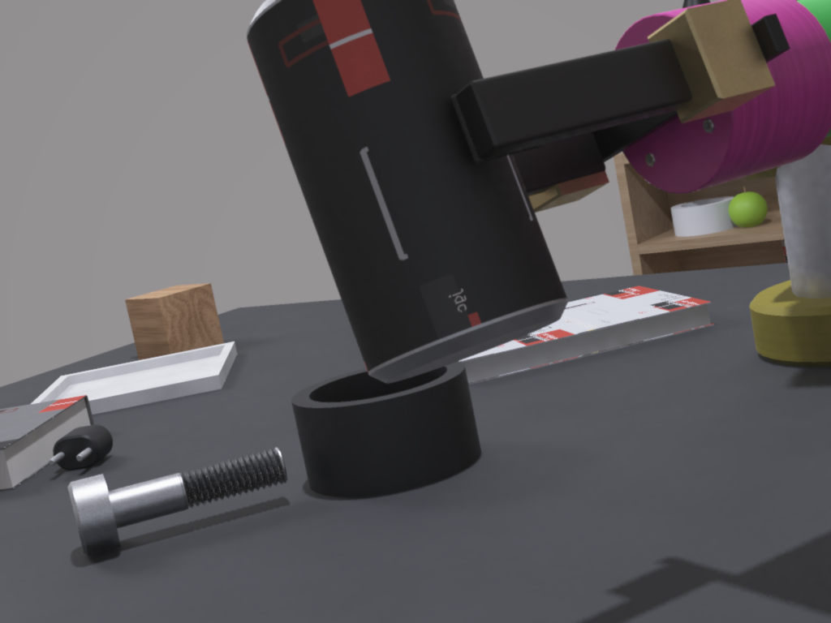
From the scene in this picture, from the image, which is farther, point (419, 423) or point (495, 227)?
point (419, 423)

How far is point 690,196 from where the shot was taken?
2.41 meters

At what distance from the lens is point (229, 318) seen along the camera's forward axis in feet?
4.86

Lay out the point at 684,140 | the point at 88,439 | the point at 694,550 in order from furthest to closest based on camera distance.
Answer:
the point at 88,439, the point at 694,550, the point at 684,140

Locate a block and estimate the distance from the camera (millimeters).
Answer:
(174, 320), 1263 millimeters

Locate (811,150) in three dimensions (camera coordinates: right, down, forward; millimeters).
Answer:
(146, -59, 497)

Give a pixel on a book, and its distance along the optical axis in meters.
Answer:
(593, 331), 0.923 meters

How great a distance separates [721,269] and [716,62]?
77.0cm

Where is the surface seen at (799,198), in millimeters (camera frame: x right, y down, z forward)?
(222, -65, 780)

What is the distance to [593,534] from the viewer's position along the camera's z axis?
22.34 inches

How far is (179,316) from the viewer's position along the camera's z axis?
4.157ft

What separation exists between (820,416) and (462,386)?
0.18m

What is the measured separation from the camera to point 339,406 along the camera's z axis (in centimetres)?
68.4

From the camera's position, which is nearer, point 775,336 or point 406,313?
point 406,313

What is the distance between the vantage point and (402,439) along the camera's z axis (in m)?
0.68

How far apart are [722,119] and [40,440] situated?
59.6cm

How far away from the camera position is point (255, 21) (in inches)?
16.29

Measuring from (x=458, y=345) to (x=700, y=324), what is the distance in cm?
58.1

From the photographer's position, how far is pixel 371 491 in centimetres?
68.8
